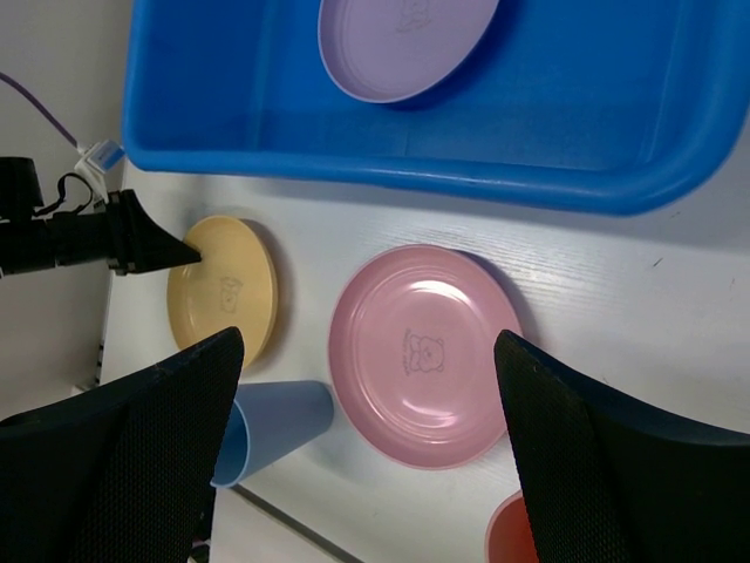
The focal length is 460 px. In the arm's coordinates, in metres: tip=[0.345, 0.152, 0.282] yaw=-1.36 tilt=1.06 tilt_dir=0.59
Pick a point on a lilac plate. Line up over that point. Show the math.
Lilac plate: at (387, 49)
Where the gripper would land: (559, 322)
Error right in the image ≈ -0.151 m
Error up in the image ≈ 0.265 m
Image right, in the arm's axes = (cos(yaw), sin(yaw)) = (cos(-1.36), sin(-1.36)) = (0.209, -0.978)
Image up, in the arm's axes = (-sin(yaw), cos(yaw)) = (0.978, 0.209)
Move = error right × image right + error up × image up = -0.151 × (0.209, -0.978) + 0.265 × (0.978, 0.209) = (0.228, 0.203) m
Target = tip + move = (0.345, 0.152) + (0.228, 0.203) = (0.573, 0.355) m
Distance to move = √(0.228² + 0.203²) = 0.305 m
Lined up already (within 0.02 m)? 0.305 ≥ 0.02, so no
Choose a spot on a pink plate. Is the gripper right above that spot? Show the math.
Pink plate: at (420, 317)
Where the gripper would land: (559, 322)
Error right in the image ≈ -0.125 m
Error up in the image ≈ 0.003 m
Image right, in the arm's axes = (cos(yaw), sin(yaw)) = (cos(-1.36), sin(-1.36)) = (0.209, -0.978)
Image up, in the arm's axes = (-sin(yaw), cos(yaw)) = (0.978, 0.209)
Move = error right × image right + error up × image up = -0.125 × (0.209, -0.978) + 0.003 × (0.978, 0.209) = (-0.023, 0.123) m
Target = tip + move = (0.345, 0.152) + (-0.023, 0.123) = (0.322, 0.275) m
Distance to move = √((-0.023)² + 0.123²) = 0.125 m
Lined up (within 0.02 m)? 0.125 ≥ 0.02, so no
